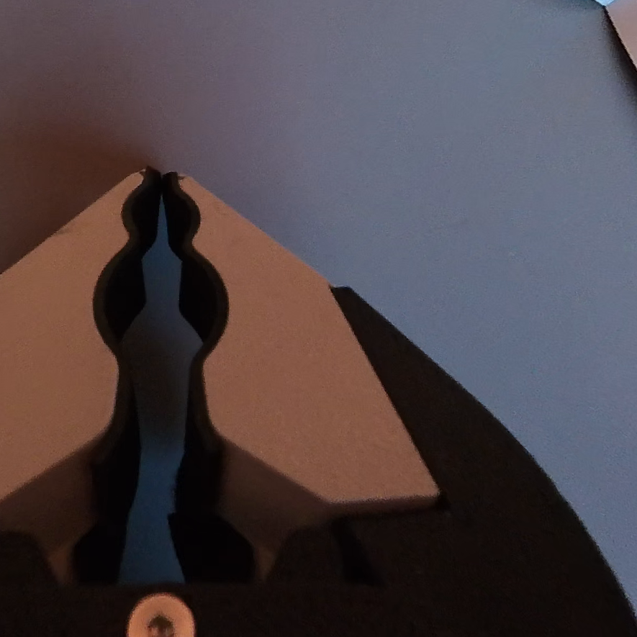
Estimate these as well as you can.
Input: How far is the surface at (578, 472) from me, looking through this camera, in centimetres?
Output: 19.7 centimetres.
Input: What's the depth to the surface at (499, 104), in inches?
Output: 8.3 inches.
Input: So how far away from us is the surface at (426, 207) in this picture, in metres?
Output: 0.189 metres.
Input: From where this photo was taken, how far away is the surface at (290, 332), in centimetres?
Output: 9.0 centimetres.
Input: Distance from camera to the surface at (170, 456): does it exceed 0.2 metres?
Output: No.
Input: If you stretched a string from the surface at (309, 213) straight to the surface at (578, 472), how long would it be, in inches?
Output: 4.2 inches.
